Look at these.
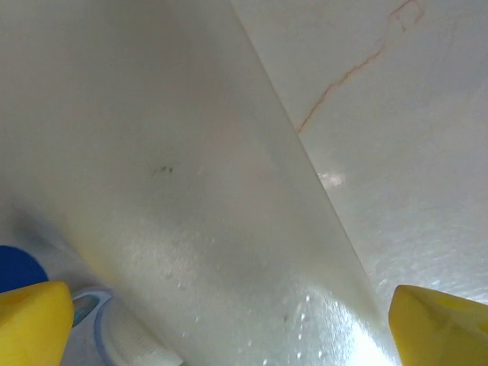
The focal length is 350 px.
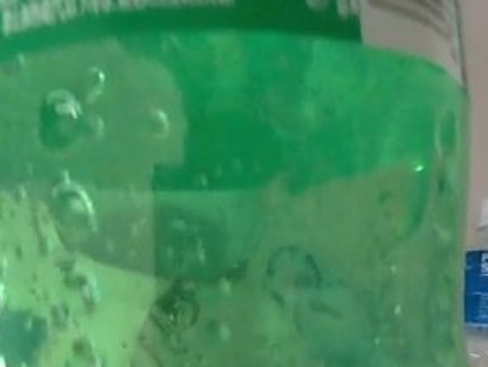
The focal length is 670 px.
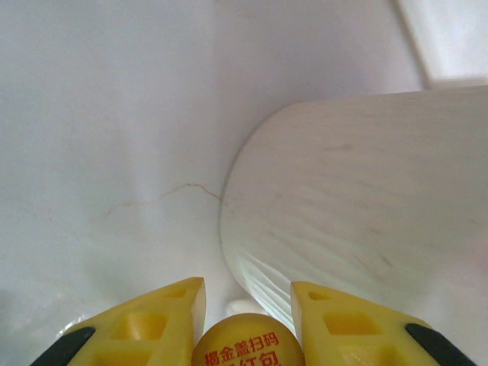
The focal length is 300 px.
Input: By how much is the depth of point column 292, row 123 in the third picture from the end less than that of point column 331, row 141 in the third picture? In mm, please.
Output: 76 millimeters
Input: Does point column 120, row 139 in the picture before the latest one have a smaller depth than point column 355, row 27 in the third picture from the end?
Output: Yep
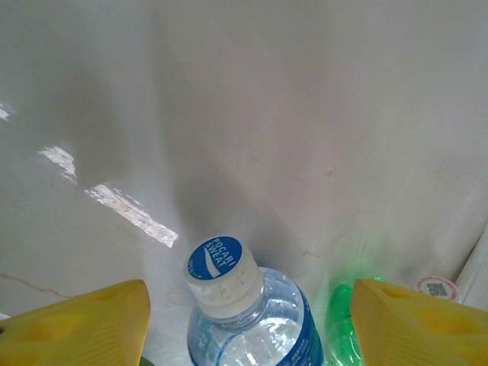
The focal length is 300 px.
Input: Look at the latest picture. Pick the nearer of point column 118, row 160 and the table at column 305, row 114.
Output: Point column 118, row 160
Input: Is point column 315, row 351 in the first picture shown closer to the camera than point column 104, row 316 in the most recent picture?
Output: Nope
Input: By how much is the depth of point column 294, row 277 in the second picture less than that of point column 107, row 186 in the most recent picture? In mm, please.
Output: 65 millimeters
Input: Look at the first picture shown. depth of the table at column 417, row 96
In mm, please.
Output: Approx. 122 millimeters
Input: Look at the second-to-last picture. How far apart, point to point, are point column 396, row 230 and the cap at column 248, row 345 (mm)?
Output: Approx. 97 millimeters
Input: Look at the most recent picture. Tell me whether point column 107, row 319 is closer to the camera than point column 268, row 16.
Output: Yep
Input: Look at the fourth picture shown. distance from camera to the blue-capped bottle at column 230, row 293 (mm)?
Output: Approx. 117 millimeters
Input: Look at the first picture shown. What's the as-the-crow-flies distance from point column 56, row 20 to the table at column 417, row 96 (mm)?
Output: Approx. 118 millimeters
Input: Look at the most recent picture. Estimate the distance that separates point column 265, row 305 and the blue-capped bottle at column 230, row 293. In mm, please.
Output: Approx. 23 millimeters
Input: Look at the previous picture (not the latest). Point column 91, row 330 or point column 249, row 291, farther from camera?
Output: Point column 249, row 291
